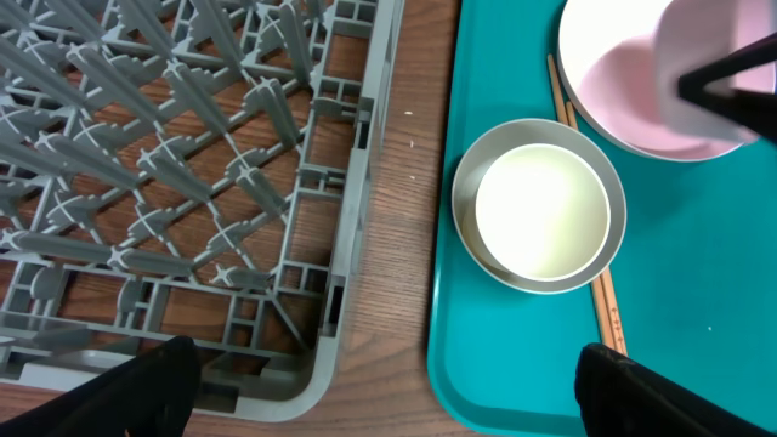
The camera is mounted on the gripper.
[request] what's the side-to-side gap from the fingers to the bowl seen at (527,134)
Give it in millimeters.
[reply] 97 millimeters right
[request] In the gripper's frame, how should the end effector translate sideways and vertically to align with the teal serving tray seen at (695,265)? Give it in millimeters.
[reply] 246 millimeters right, 99 millimeters down
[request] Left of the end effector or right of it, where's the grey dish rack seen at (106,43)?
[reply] Left
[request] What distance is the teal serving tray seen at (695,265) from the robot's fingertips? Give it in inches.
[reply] About 13.0 inches
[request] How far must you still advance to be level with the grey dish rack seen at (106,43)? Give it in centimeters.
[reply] About 24.7 centimeters
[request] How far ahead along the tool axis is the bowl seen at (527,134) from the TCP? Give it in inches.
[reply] About 8.0 inches
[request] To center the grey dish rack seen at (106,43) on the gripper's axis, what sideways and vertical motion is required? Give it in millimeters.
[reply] 210 millimeters left, 62 millimeters up
